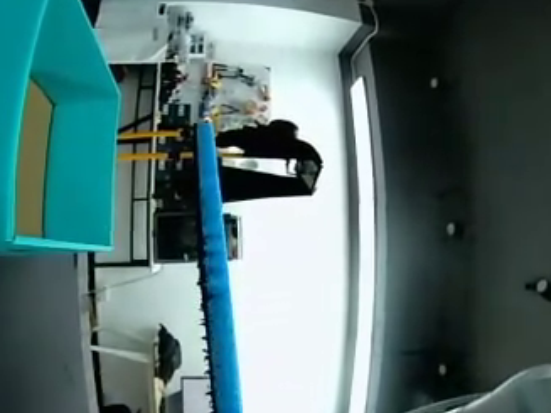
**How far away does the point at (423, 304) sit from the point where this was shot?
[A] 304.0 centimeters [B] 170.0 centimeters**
A

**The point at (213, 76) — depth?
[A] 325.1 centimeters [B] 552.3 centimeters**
A

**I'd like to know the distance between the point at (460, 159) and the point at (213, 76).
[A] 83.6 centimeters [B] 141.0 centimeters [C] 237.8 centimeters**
C

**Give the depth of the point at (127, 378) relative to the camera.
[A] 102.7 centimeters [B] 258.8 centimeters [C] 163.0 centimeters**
B

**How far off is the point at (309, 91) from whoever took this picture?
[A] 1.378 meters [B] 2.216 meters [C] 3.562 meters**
C

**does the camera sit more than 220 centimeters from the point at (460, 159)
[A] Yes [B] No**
A

